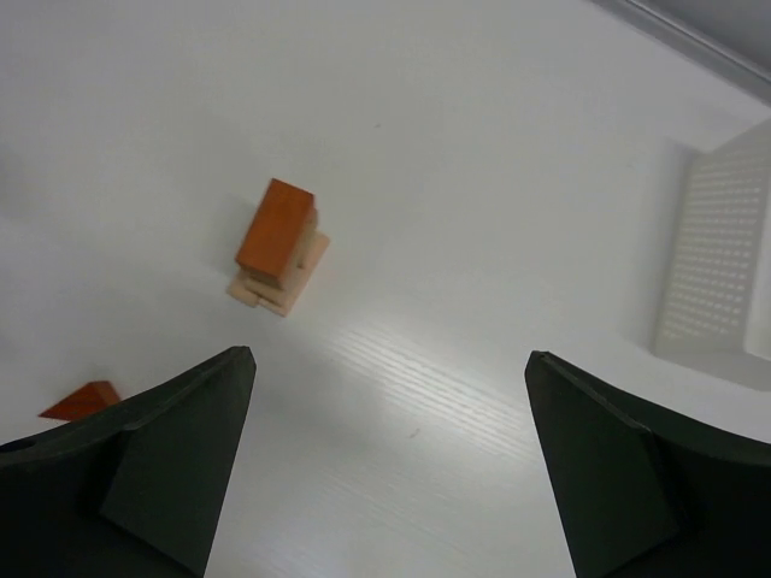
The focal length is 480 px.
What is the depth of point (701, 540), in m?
0.065
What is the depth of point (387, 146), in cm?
42.6
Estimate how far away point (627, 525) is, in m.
0.085
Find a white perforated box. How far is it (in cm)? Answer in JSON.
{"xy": [713, 330], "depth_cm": 36.8}
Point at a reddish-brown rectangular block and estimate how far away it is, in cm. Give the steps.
Position in the image: (269, 255)
Endpoints: (253, 222), (299, 243)
Size in the image = √((299 - 253)² + (243 - 222)²) = 51 px
Physical size ≈ 3.2 cm
Distance from the camera = focal length · physical size / size in the image = 480 · 3.2 / 51 = 30.1 cm
